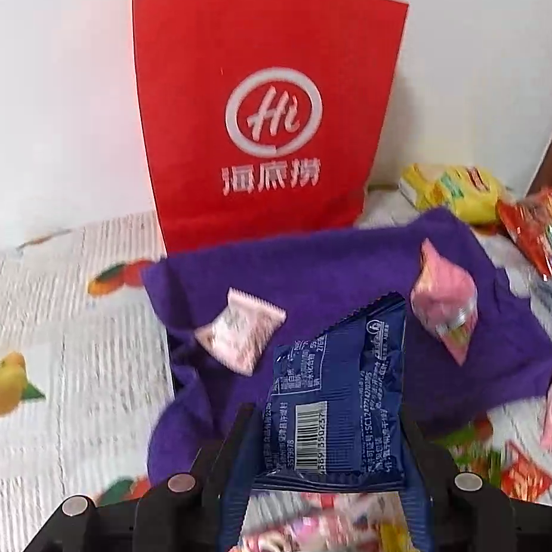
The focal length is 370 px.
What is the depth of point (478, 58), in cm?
39.3
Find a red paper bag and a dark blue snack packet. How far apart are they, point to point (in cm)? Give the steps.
Red paper bag: pixel (264, 89), depth ≈ 25.6 cm
Dark blue snack packet: pixel (330, 412), depth ≈ 10.5 cm
Offset across the image ≈ 22.2 cm
Depth offset = 25.6 - 10.5 = 15.1 cm
Distance = √(offset across the image² + depth offset²) = √(22.2² + 15.1²) = 26.8 cm
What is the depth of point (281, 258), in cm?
35.0
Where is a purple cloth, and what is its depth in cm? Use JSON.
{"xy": [324, 275], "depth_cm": 36.5}
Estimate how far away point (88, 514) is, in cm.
6.1
